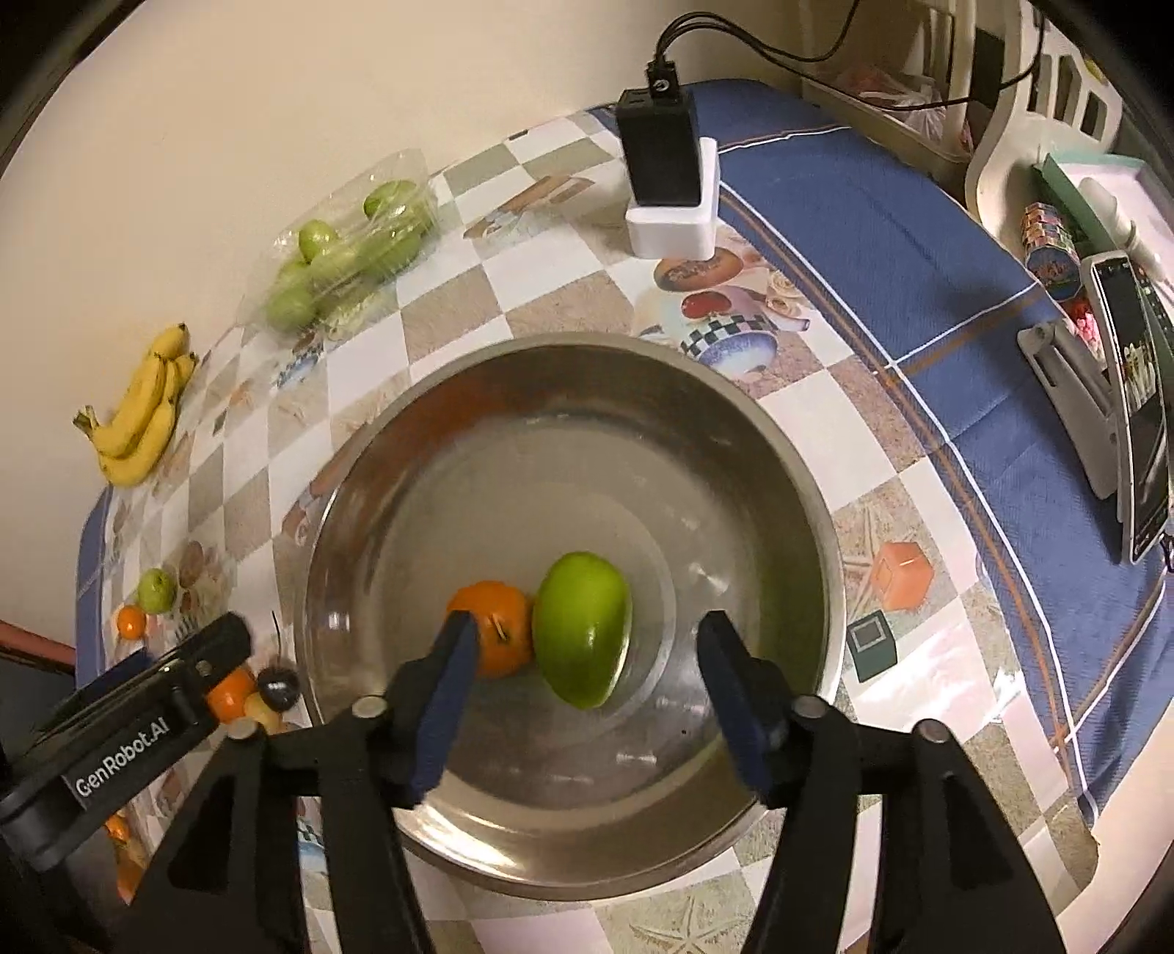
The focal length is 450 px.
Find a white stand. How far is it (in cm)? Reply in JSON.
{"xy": [658, 230], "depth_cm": 21.8}
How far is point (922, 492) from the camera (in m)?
0.16
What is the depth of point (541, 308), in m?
0.25
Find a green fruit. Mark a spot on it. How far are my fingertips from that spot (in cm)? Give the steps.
Where the fingertips would meet: pixel (588, 628), depth: about 12.9 cm
Green fruit: pixel (580, 624), depth: about 14.9 cm
Forward = object depth - fingertip depth = 14.9 - 12.9 = 2.0 cm
Right of the fingertips: about -0.3 cm
Down from the fingertips: about 0.4 cm
Total distance = sqrt(forward^2 + right^2 + down^2) = sqrt(2.0^2 + (-0.3)^2 + 0.4^2) = 2.1 cm
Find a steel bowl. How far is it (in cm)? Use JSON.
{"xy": [540, 448], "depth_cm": 21.4}
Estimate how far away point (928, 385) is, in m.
0.17
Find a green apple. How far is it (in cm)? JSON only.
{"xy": [315, 233], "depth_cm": 30.2}
